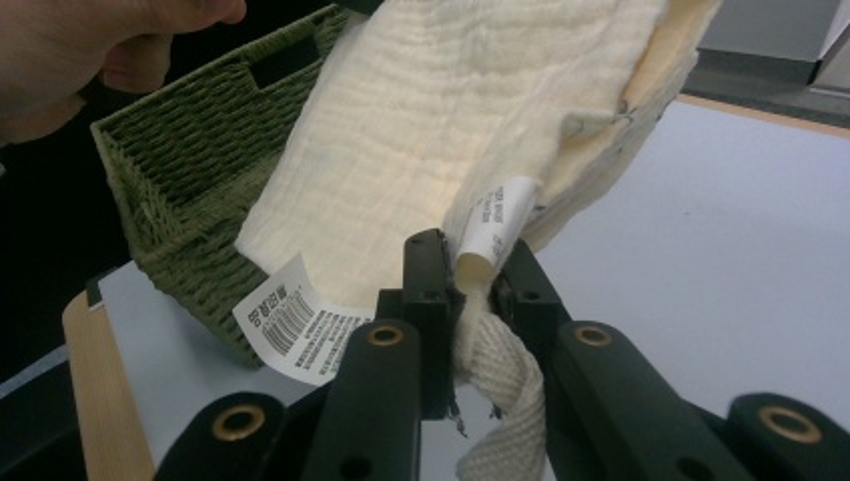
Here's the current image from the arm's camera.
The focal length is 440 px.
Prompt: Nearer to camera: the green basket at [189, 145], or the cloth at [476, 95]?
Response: Weighing the green basket at [189, 145] against the cloth at [476, 95] for camera distance, the nearer is the cloth.

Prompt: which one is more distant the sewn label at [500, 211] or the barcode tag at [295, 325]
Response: Comparing how far the sewn label at [500, 211] and the barcode tag at [295, 325] are from the camera, the farther is the barcode tag.

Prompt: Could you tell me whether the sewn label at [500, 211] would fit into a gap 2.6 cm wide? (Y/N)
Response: Y

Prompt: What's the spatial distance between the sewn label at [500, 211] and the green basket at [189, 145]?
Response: Measured in 3D, the distance from the sewn label at [500, 211] to the green basket at [189, 145] is 44.0 cm.

